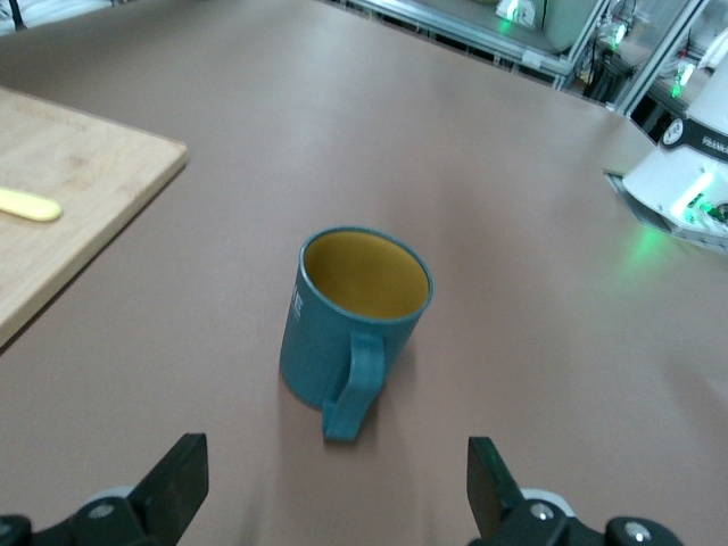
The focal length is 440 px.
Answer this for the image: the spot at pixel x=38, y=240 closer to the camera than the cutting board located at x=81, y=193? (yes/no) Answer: Yes
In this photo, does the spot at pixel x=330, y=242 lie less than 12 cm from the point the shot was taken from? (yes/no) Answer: No
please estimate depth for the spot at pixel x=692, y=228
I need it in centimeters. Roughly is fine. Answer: 69 cm
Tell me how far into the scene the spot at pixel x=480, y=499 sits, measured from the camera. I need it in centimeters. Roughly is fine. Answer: 13 cm
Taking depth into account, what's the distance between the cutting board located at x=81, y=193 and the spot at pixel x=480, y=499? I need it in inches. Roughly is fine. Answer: 14 in
